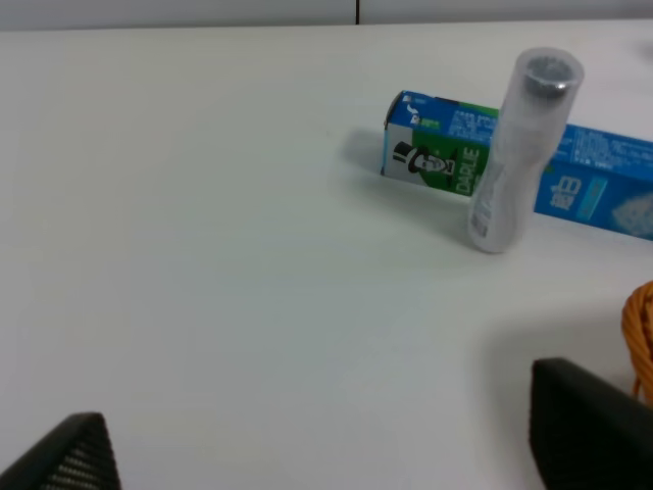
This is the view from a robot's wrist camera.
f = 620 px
Operator: Compute the depth of the box at (449,157) in camera coordinates.
A) 42 cm B) 83 cm C) 328 cm D) 165 cm
Robot: A)
Operator: Calculate the distance from the bottle at (515,153) to pixel (346,130).
A) 19 cm B) 10 cm
Robot: A)
Operator: Measure how far pixel (447,86) and pixel (443,156) are from each other.
A) 10 cm B) 21 cm C) 30 cm D) 15 cm
Robot: D)
Operator: Along the viewing direction, how far away is the bottle at (515,153)?
A) 34 cm B) 16 cm C) 24 cm D) 11 cm
Robot: A)
Operator: Which object, pixel (419,158) or pixel (346,130), has more distance to the camera?
A) pixel (419,158) B) pixel (346,130)
Robot: B)
Operator: Verify: pixel (106,75) has smaller depth from the camera than pixel (56,283).
A) Yes B) No
Robot: B)
Operator: pixel (481,203) or pixel (447,86) nearer to camera
A) pixel (481,203) B) pixel (447,86)
Robot: A)
